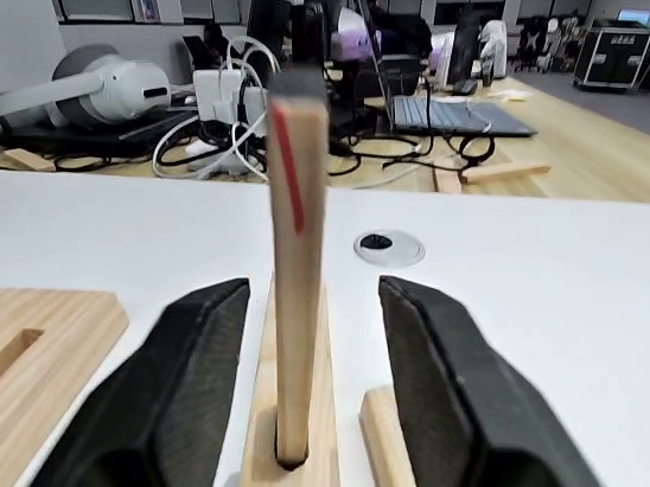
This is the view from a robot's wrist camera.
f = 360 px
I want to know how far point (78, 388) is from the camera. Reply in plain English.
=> In camera coordinates, point (78, 388) has a depth of 0.169 m.
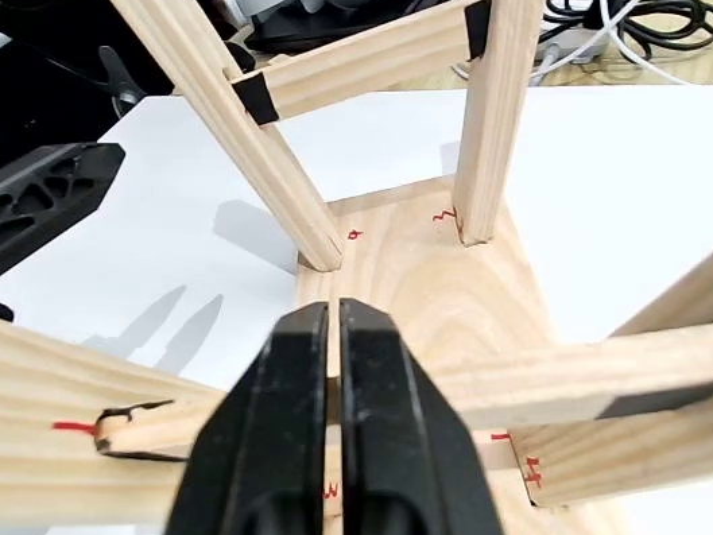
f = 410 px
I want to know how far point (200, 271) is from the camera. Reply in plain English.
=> In camera coordinates, point (200, 271) has a depth of 0.300 m.
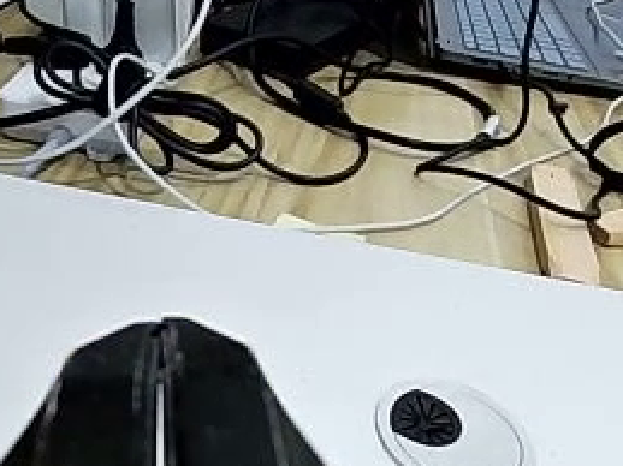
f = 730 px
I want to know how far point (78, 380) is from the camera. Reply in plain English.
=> In camera coordinates, point (78, 380) has a depth of 0.076 m.
